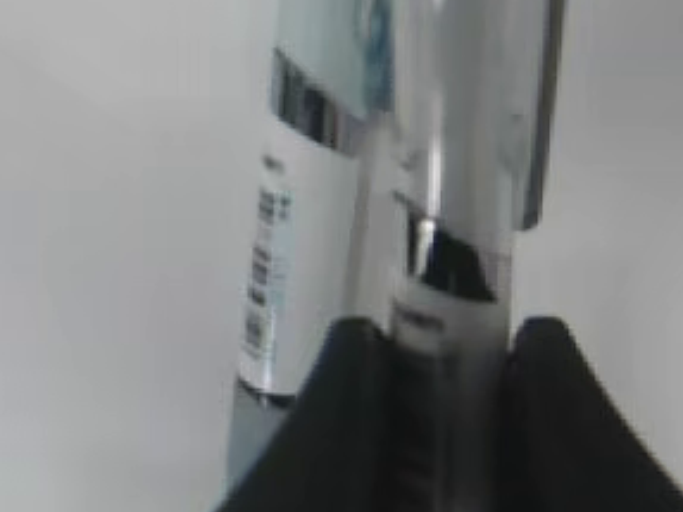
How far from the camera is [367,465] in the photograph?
0.09m

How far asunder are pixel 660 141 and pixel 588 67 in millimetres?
13

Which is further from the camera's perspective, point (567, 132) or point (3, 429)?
point (3, 429)

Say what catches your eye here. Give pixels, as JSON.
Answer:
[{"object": "pen", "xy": [453, 155]}]

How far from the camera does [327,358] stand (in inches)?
4.28

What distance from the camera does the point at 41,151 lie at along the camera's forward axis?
5.68 inches

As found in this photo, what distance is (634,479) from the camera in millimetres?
86

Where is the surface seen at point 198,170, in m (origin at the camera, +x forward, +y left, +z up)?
(0.144, 0.017, 0.010)

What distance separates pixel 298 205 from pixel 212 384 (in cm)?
3.4

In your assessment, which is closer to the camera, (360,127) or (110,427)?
(360,127)

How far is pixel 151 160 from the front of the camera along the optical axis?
0.14 meters

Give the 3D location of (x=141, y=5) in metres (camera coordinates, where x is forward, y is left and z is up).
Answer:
(0.136, 0.023, 0.029)

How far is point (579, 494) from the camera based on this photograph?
0.09 metres

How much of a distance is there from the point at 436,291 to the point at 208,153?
48 millimetres

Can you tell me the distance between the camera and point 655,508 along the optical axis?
0.08m

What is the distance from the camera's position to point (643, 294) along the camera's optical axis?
148 mm

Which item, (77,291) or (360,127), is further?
(77,291)
